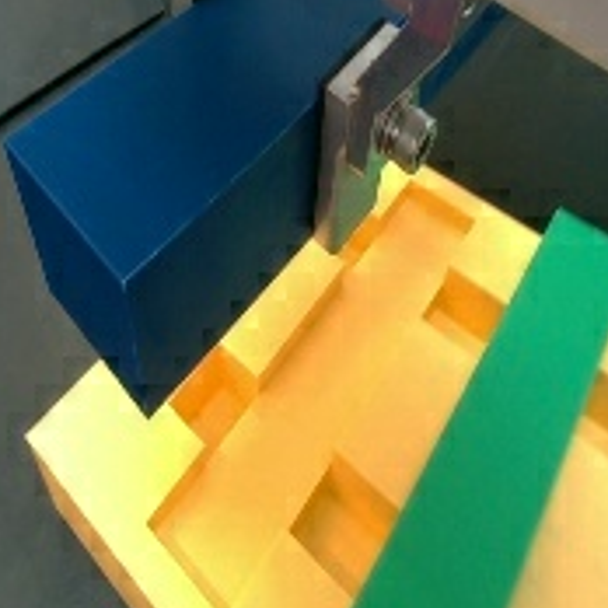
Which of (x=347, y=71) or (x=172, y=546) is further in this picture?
(x=172, y=546)

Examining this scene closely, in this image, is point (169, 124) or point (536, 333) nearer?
point (169, 124)

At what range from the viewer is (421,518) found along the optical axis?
184 mm

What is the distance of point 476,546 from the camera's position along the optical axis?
0.595ft

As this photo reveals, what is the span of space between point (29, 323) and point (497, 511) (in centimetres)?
25.9

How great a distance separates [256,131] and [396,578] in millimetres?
121

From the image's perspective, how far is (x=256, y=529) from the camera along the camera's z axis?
214mm

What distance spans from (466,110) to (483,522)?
24.5 cm

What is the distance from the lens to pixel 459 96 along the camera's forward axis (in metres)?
0.37

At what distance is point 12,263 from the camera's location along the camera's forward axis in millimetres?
329

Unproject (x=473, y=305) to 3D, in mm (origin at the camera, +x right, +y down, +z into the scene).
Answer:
(85, 0, 284)

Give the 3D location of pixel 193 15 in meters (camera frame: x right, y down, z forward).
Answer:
(-0.024, -0.047, 0.115)

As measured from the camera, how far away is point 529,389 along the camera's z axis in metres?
0.21

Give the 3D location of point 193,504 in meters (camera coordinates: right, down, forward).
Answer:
(-0.044, 0.060, 0.216)

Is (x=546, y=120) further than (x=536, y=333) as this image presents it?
Yes

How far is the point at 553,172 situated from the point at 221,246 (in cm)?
31.1

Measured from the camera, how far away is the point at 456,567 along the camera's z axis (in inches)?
6.98

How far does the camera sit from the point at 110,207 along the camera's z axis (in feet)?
0.29

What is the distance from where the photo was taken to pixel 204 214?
9.2 centimetres

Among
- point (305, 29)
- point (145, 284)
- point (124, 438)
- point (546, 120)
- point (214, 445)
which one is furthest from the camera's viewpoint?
point (546, 120)

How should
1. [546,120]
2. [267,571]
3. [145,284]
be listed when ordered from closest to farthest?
[145,284] < [267,571] < [546,120]

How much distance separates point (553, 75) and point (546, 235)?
0.384 ft

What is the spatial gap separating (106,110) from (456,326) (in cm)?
22.9
